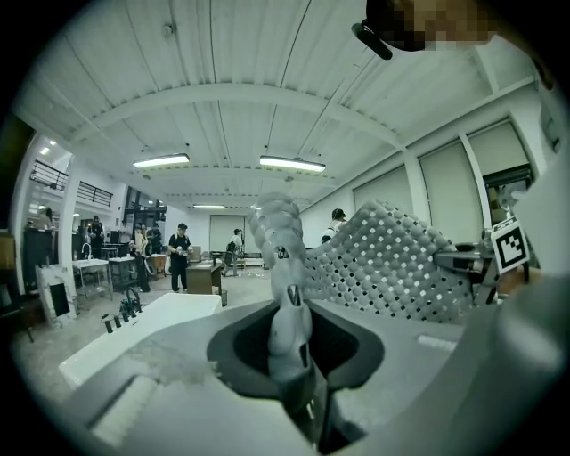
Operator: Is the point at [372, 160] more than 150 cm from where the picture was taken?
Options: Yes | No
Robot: Yes
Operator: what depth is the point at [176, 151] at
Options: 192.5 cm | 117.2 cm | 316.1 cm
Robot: 192.5 cm
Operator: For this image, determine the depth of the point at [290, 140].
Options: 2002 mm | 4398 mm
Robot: 2002 mm
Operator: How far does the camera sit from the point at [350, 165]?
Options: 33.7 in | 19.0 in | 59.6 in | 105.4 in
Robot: 105.4 in
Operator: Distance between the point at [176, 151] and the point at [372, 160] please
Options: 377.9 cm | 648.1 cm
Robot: 377.9 cm
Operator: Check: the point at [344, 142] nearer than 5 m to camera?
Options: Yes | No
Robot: Yes
